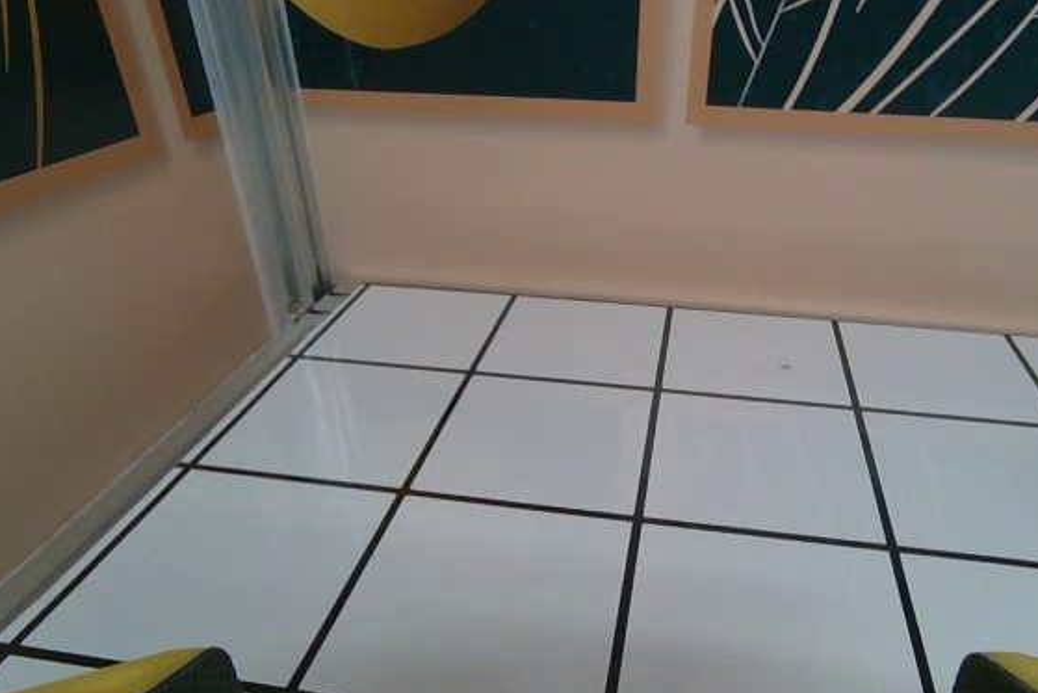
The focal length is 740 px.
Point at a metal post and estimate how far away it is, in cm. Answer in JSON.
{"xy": [255, 136], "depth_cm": 45.1}
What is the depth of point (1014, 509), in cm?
30.4
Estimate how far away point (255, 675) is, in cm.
23.4
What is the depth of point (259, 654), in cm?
24.0
